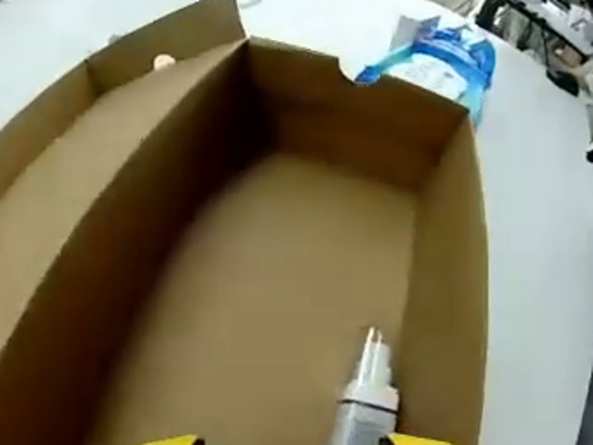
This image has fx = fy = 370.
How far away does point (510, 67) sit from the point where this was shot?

56.3cm

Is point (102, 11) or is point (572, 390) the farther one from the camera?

point (102, 11)

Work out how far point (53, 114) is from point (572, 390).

45.0cm

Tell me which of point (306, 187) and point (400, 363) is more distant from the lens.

point (306, 187)

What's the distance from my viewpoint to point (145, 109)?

17.7cm

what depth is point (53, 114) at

23.2cm

